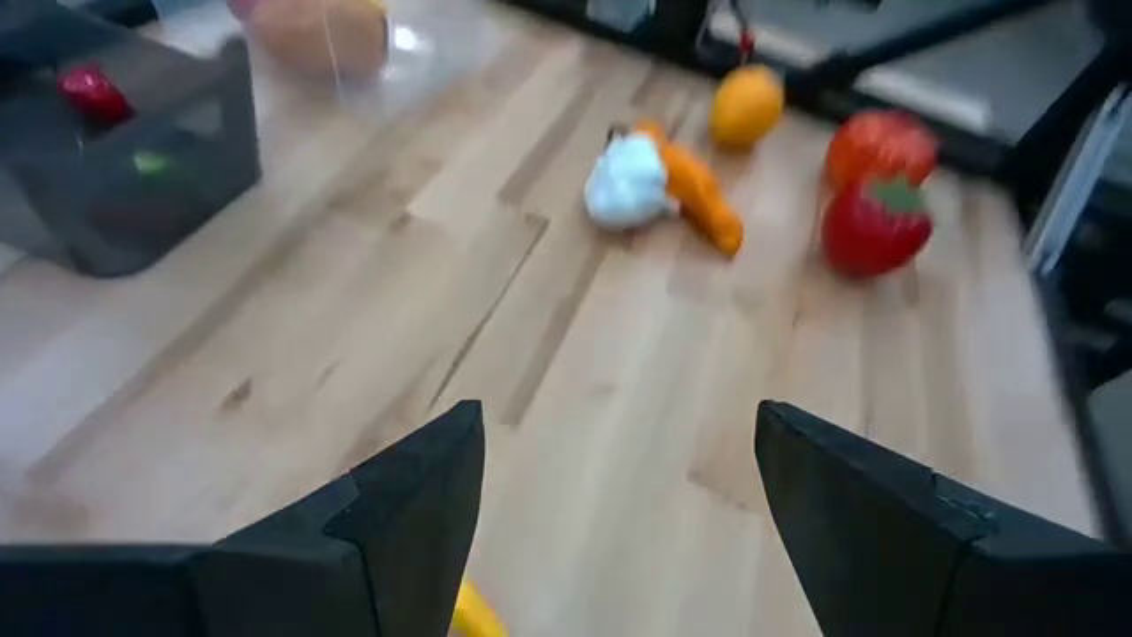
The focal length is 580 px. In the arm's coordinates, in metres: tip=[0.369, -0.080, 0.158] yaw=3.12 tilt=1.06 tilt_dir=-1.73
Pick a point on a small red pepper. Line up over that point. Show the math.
Small red pepper: pixel (96, 98)
Spot straight below the gripper: (505, 624)
Gap right in the image ≈ -0.276 m
Gap up in the image ≈ 0.275 m
Image right, in the arm's axes = (cos(yaw), sin(yaw)) = (cos(3.12), sin(3.12)) = (-1.000, 0.022)
Image up, in the arm's axes = (-sin(yaw), cos(yaw)) = (-0.022, -1.000)
Move = gap right * image right + gap up * image up = -0.276 * (-1.000, 0.022) + 0.275 * (-0.022, -1.000) = (0.270, -0.281) m
Goal = tip + move = (0.369, -0.080) + (0.270, -0.281) = (0.639, -0.361) m
Distance to move = sqrt(0.270^2 + (-0.281)^2) = 0.390 m
Lined up to begin with (within 0.02 m)? 0.390 >= 0.02, so no
